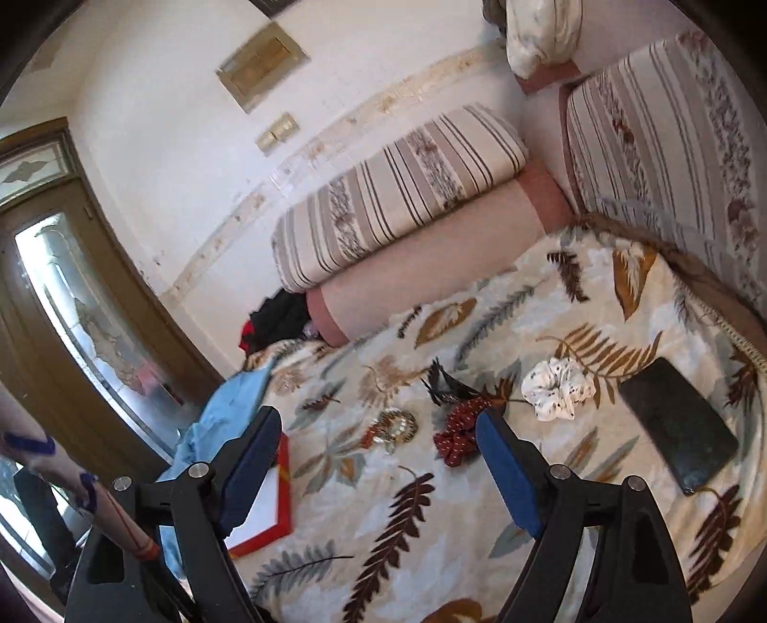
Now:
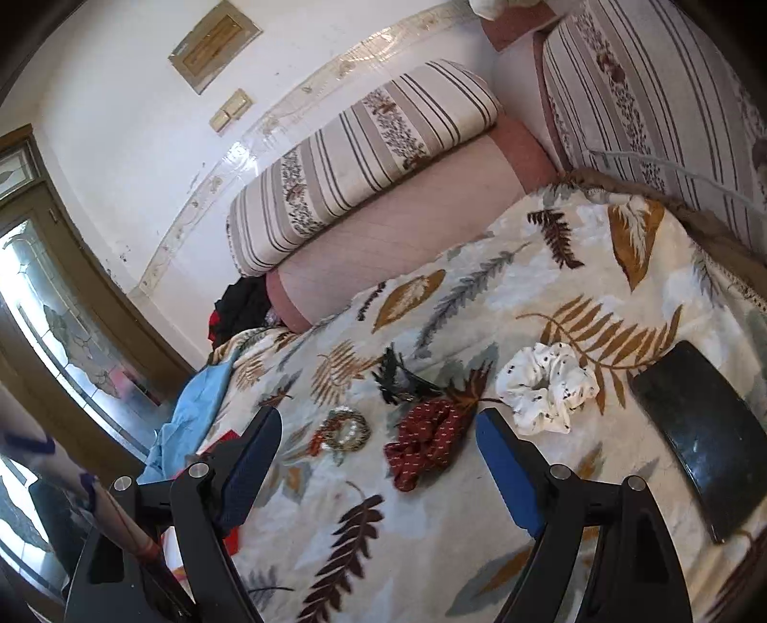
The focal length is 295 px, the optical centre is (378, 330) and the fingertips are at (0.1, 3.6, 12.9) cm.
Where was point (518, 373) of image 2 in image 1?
[538, 378]
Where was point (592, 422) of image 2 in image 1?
[590, 414]
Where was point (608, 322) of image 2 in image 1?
[605, 344]
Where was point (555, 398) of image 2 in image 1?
[564, 394]
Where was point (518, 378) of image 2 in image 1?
[538, 382]
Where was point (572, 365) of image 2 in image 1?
[576, 373]
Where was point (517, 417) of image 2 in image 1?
[538, 407]
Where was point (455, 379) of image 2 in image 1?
[487, 385]
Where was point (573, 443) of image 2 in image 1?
[576, 429]
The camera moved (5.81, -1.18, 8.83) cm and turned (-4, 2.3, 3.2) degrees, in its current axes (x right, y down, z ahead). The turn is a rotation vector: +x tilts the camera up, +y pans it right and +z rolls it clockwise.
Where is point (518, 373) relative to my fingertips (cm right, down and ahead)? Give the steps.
In image 1: (538, 378)
Lens distortion: too large to triangulate
Estimated depth ~ 22.2 cm
Right of the camera ~ 11.5 cm
Down from the camera ~ 3.5 cm
Offset = (right, down, depth) - fingertips = (11.5, 3.5, 22.2) - (0.1, 3.6, 12.9) = (11.4, -0.1, 9.3) cm
Would the fingertips close on that exact spot? no
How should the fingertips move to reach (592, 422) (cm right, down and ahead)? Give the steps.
In image 1: (590, 414)
Lens distortion: large, but it mostly cancels out here
Without the rotation = (590, 414) rotated by (4, -2.3, -3.2) degrees = (573, 379)
Shift in y = 379 - 422 = -43 px
Pixels from centre = 379 - 330 = 49 px
Depth = (focal length * move down - pixels from centre * move ahead) / shift = (295 * (-1.18) - 49 * 8.83) / (-43) = (-348.1 - 432.67) / (-43) = -780.77 / (-43) = 18.2 cm
Right of the camera ~ 17.2 cm
Down from the camera ~ 7.4 cm
Offset = (right, down, depth) - fingertips = (17.2, 7.4, 18.2) - (0.1, 3.6, 12.9) = (17.1, 3.8, 5.3) cm
Would the fingertips close on that exact spot? no
